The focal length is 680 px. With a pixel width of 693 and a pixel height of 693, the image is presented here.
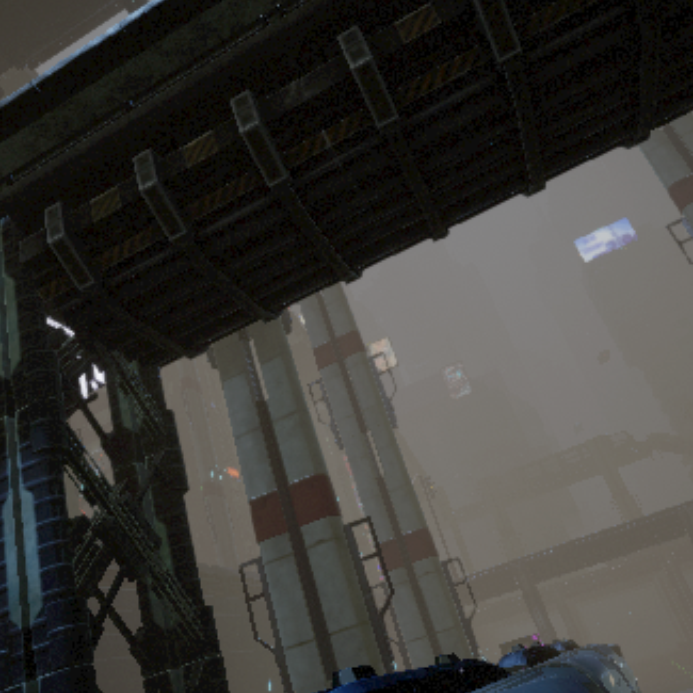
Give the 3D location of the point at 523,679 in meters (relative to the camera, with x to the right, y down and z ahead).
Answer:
(4.10, 7.87, 16.19)

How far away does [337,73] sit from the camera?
24.3ft

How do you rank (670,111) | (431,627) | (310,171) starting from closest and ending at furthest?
(310,171) < (670,111) < (431,627)

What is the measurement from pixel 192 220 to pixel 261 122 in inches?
53.4

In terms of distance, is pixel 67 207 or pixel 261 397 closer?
pixel 67 207

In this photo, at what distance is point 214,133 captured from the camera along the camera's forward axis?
305 inches

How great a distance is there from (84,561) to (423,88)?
22.5ft

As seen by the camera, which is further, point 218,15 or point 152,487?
point 152,487

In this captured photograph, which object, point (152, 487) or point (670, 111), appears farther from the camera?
point (152, 487)

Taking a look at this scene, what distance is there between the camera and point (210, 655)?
8.71 metres

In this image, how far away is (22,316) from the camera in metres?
8.34

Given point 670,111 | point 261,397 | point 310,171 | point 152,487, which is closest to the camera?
point 310,171

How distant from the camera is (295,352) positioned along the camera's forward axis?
70.6 meters

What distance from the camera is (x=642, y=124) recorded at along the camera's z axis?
8.46 metres

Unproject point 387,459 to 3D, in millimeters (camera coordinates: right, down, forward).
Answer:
(1495, 4567, 27421)

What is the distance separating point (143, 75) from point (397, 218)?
3520 millimetres

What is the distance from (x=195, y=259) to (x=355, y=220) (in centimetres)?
202

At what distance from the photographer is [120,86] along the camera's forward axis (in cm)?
811

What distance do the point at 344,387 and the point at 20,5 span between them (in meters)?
18.7

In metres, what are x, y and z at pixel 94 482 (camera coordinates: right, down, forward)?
(-3.06, 1.65, 7.93)

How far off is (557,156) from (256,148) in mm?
3791

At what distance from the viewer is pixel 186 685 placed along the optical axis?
28.1 ft

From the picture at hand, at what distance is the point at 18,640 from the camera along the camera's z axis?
21.8 ft
